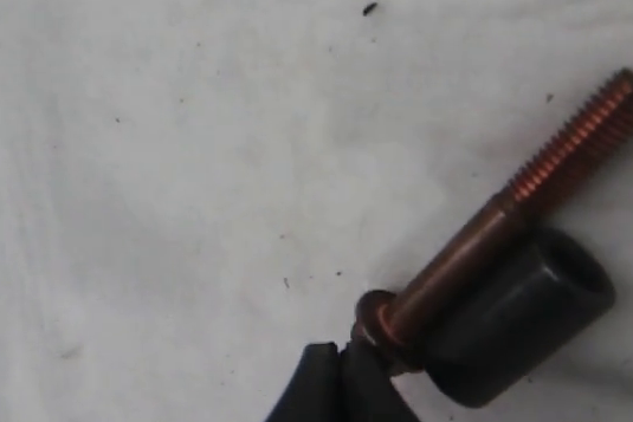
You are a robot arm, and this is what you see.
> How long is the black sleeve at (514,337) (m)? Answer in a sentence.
Judging from the image, the black sleeve at (514,337) is about 0.038 meters long.
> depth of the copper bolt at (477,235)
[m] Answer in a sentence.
The copper bolt at (477,235) has a depth from the camera of 0.106 meters.
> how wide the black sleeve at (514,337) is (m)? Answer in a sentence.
In reality, the black sleeve at (514,337) is 0.017 meters wide.
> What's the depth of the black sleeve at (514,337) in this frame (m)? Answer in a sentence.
Along the camera's viewing axis, the black sleeve at (514,337) is 0.103 meters out.
